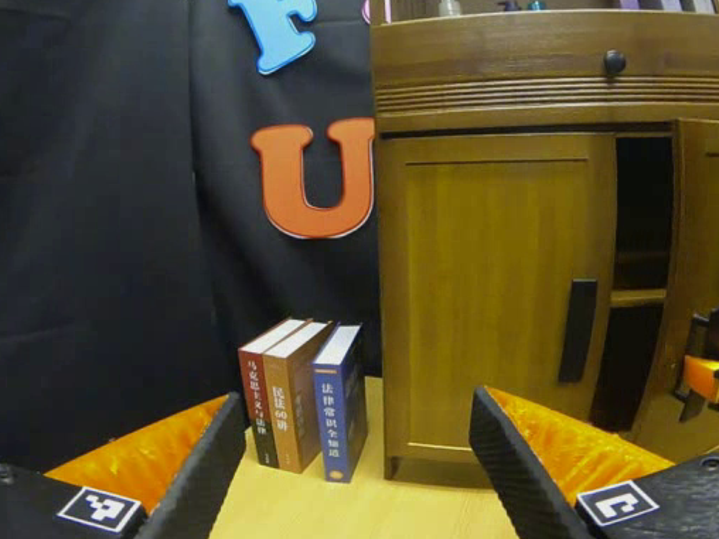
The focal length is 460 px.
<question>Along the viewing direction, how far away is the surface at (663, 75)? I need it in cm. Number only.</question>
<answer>36.7</answer>
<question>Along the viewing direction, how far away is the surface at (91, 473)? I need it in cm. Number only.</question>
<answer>9.3</answer>
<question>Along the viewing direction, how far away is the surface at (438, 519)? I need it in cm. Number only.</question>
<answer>57.7</answer>
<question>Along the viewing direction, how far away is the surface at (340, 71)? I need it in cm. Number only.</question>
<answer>91.4</answer>
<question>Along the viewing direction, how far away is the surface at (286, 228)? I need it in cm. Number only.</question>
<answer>103.2</answer>
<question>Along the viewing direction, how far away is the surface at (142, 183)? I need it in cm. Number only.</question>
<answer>87.0</answer>
